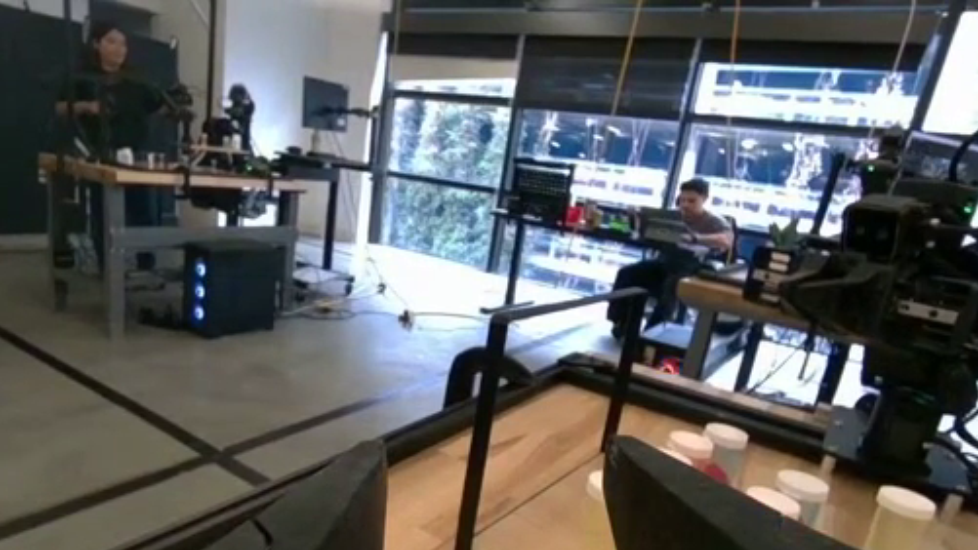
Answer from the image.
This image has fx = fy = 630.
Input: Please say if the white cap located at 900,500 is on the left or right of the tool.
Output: right
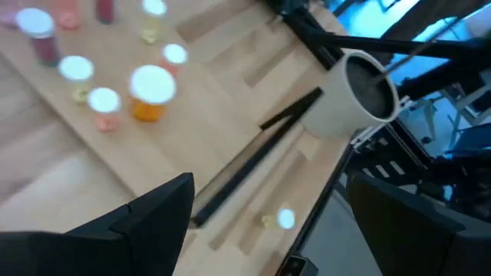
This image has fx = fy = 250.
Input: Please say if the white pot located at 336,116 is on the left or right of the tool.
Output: right
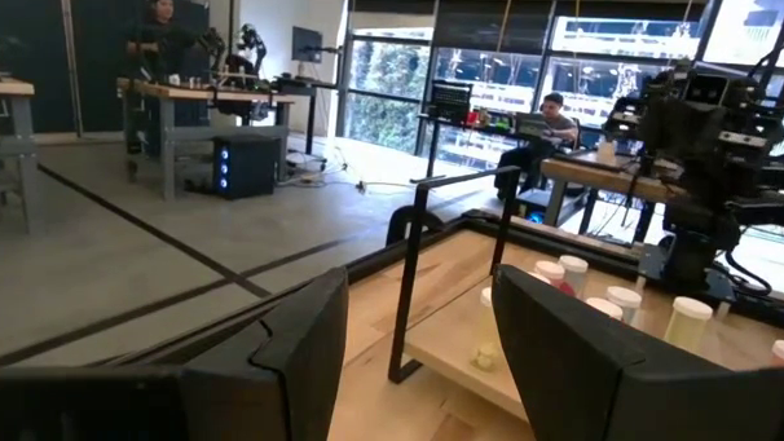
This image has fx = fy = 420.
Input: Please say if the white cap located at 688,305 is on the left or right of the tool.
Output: right
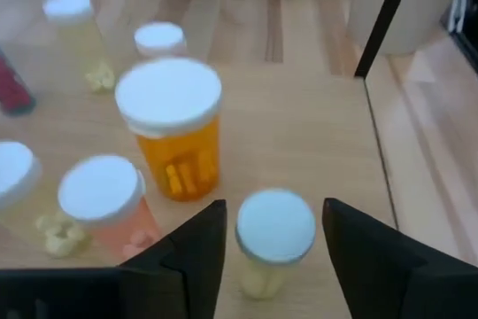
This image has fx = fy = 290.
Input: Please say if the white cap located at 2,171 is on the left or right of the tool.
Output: left
